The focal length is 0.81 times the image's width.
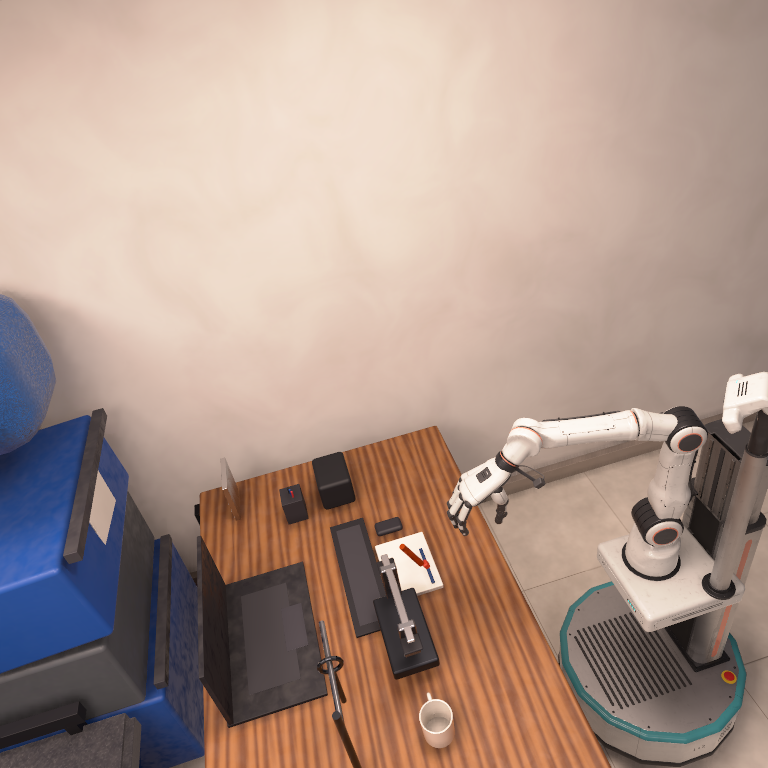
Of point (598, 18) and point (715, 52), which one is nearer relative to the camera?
point (598, 18)

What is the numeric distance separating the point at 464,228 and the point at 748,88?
1207 millimetres

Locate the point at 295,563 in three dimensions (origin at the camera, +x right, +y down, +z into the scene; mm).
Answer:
(-319, 646, 2272)

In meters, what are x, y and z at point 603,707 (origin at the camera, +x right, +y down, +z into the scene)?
(0.763, 1.125, 2.195)

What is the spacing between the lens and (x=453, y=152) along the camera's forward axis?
89.57 inches

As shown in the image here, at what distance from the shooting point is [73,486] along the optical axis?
81.41 inches

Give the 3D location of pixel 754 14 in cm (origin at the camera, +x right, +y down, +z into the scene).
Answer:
(132.9, -132.6, 226.4)

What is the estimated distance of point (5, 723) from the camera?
2095 millimetres

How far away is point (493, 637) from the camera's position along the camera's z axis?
193.7cm

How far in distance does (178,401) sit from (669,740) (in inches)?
84.87

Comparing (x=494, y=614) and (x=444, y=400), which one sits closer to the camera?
(x=494, y=614)

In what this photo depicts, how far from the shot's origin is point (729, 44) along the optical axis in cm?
230.4

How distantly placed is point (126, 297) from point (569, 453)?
2.297 meters

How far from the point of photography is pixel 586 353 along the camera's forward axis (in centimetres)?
297.9

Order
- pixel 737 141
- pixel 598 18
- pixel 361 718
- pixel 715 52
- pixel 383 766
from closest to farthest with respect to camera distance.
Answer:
pixel 383 766 → pixel 361 718 → pixel 598 18 → pixel 715 52 → pixel 737 141

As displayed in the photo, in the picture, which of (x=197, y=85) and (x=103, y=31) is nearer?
(x=103, y=31)

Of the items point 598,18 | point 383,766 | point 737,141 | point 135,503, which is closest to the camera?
point 383,766

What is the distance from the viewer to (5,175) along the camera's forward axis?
6.440 feet

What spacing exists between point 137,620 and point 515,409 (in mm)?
1875

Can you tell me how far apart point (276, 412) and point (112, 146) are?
3.959ft

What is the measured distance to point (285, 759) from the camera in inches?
68.71

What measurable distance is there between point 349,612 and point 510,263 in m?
1.493

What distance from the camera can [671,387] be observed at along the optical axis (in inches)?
128.23
